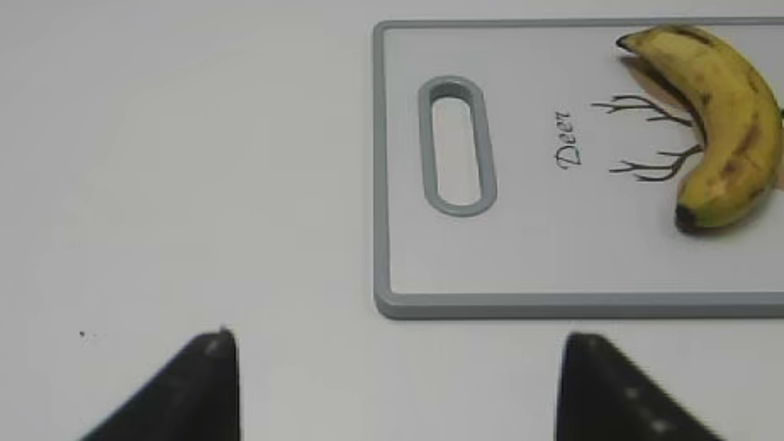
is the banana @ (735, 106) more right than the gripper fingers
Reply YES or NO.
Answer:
YES.
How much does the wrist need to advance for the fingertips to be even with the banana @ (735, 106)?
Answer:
329 mm.
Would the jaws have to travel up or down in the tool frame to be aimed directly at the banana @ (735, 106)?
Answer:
Down.
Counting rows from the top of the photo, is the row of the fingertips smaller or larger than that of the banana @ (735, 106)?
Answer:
Larger.
